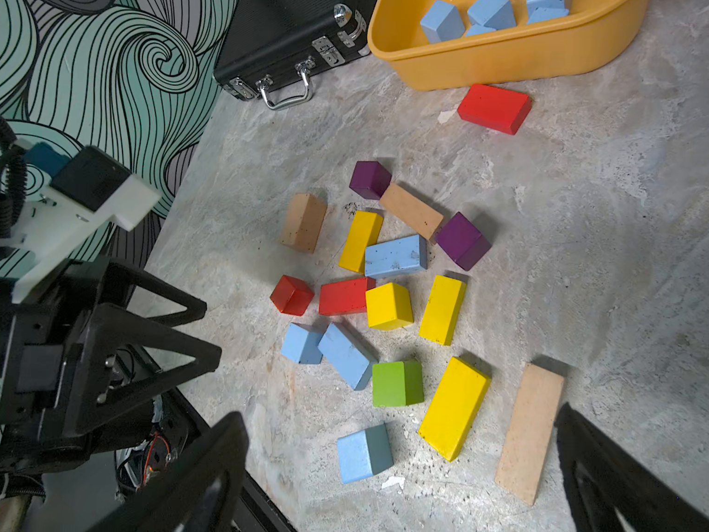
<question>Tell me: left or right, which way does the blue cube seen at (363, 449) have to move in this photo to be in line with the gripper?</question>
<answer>right</answer>
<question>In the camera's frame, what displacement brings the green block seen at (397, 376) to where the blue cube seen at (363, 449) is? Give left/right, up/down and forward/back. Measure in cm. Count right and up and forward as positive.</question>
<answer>-3, -5, +0</answer>
